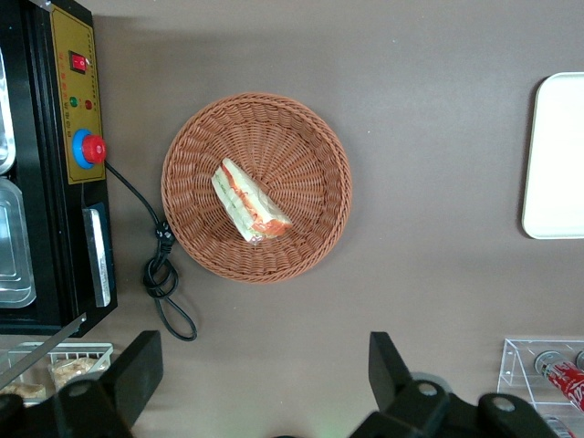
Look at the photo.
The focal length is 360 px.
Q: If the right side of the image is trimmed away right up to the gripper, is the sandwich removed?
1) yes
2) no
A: 2
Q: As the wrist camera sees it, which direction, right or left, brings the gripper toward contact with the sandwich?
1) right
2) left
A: 2
